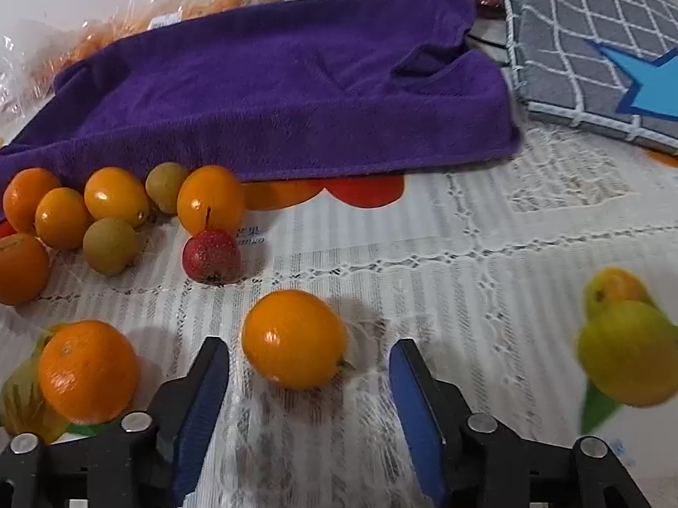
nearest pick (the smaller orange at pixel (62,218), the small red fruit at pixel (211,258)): small red fruit
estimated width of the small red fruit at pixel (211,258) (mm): 24
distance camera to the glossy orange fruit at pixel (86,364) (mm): 113
